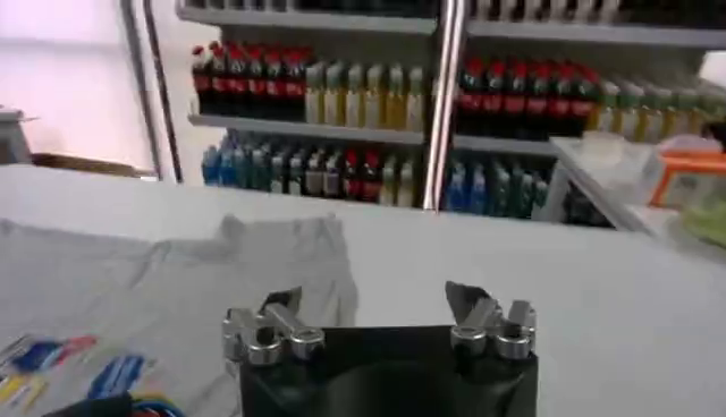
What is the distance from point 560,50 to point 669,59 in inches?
15.86

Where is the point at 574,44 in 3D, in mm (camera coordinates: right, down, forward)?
(768, -634, 1380)

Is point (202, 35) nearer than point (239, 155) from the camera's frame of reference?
No

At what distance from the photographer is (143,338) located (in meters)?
0.357

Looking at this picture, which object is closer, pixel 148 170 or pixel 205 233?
pixel 205 233

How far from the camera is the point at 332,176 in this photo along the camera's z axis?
4.644ft

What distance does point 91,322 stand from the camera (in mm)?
372

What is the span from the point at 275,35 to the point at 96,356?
1.491m

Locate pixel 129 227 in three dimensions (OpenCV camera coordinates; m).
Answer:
(-0.345, 0.017, 0.542)

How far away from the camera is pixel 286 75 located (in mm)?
1324

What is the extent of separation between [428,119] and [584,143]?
0.479 m

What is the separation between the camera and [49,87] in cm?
215.5

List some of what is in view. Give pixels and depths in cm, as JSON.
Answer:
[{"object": "bottle shelves", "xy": [374, 109], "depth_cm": 130.6}]

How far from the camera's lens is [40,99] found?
2193 millimetres

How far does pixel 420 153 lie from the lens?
1.499m

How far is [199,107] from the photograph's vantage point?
1.444 m

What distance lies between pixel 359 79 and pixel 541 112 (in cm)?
61.9

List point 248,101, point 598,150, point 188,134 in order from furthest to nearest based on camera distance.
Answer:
1. point 188,134
2. point 248,101
3. point 598,150
